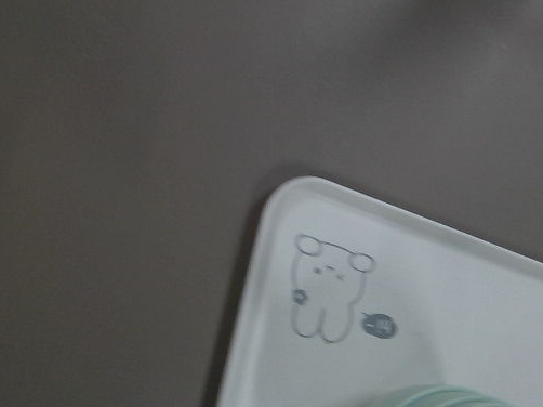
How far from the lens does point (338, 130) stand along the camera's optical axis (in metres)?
0.33

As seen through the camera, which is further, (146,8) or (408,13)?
(408,13)

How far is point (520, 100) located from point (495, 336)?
0.18 meters

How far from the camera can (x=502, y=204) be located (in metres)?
0.38

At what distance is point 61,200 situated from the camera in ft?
0.90

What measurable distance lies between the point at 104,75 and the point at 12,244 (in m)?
0.10

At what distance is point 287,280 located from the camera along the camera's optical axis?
313mm

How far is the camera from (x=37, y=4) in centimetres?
27.5

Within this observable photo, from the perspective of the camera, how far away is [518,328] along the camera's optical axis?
37.4cm

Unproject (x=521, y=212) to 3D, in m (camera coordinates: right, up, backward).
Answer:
(0.194, -0.007, -0.386)

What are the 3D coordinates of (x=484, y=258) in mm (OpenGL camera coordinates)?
(157, -40, -368)

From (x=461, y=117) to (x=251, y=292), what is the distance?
0.20m

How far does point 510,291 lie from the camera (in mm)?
374

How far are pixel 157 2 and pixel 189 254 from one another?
14.8 cm

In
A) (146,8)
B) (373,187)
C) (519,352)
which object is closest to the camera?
(146,8)

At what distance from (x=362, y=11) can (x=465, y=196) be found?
151 millimetres

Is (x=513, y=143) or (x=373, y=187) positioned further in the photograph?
(x=513, y=143)

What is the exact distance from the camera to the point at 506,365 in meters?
0.37

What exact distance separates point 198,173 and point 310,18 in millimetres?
128

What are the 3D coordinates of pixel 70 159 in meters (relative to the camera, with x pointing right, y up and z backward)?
(-0.109, 0.024, -0.276)

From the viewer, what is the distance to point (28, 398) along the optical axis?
0.26 metres

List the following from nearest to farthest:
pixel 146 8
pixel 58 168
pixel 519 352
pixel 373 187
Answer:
1. pixel 58 168
2. pixel 146 8
3. pixel 373 187
4. pixel 519 352

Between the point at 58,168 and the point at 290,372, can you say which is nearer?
the point at 58,168
